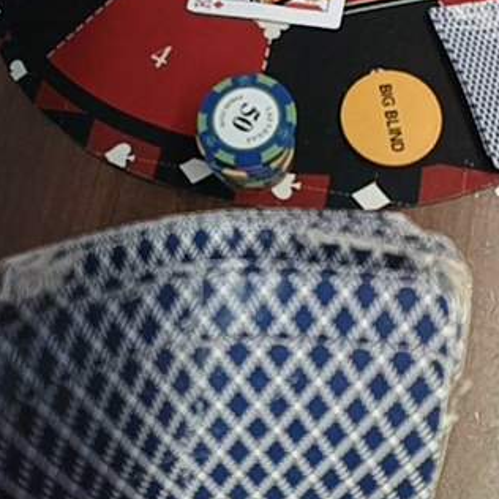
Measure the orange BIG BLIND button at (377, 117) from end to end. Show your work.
Actual size ≈ 4.8 cm
Edge pixels: (341, 117), (441, 117)
Apparent size = 441 - 341 = 100 px
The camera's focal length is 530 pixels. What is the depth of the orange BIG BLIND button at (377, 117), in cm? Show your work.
Depth = focal length · actual size / apparent size = 530 · 4.8 / 100 = 25.4 cm
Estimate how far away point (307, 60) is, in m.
0.259
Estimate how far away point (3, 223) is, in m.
0.270
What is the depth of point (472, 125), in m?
0.235
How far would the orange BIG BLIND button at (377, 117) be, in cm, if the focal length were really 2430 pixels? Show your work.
Depth = focal length · actual size / apparent size = 2430 · 4.8 / 100 = 116.6 cm
